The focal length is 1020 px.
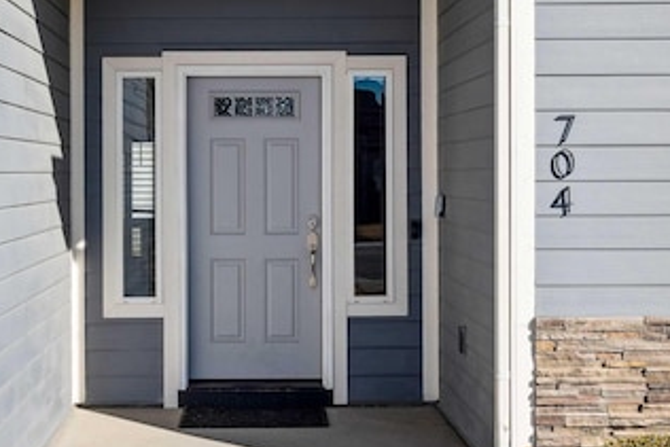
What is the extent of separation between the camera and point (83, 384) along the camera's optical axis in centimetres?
583

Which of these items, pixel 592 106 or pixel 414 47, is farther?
pixel 414 47

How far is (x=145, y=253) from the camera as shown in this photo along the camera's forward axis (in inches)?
231

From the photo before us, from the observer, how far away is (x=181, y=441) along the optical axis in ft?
16.8

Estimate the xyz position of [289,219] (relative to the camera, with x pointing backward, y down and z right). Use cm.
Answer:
(-607, -3, -27)

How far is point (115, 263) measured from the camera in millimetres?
5815

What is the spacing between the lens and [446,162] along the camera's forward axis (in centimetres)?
555

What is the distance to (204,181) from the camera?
6.02 meters

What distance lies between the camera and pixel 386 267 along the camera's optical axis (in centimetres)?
594

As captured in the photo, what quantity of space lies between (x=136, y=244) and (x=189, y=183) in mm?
490

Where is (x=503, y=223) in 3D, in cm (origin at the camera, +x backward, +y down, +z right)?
(-419, 0, 68)

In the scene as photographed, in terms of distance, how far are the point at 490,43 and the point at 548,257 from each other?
97 centimetres

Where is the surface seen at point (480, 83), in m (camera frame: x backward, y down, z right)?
(-4.68, -0.64, 0.66)

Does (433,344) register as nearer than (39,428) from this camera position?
No

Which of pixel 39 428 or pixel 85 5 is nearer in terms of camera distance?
pixel 39 428

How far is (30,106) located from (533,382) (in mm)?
2517

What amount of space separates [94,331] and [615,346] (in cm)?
298

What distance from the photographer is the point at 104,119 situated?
575 cm

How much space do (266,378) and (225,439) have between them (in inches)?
37.4

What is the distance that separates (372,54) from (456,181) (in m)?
1.05

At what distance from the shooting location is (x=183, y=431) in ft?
17.5
